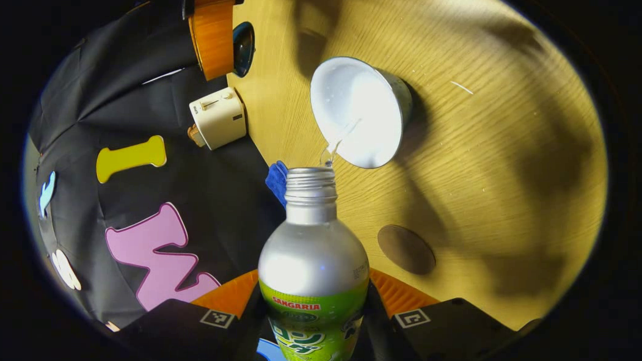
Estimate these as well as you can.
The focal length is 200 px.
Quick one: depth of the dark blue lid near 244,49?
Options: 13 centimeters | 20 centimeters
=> 13 centimeters
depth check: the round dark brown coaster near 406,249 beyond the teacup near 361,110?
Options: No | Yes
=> Yes
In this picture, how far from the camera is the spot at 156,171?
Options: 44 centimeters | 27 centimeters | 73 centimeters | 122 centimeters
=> 44 centimeters
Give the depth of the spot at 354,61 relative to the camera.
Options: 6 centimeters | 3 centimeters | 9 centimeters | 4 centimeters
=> 9 centimeters
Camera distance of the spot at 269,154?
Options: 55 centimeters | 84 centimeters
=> 55 centimeters
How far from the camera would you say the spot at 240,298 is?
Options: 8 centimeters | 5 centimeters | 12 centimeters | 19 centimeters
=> 8 centimeters
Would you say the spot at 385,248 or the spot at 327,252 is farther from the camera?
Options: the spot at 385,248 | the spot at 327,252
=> the spot at 385,248
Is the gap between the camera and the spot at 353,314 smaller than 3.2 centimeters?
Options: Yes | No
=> No
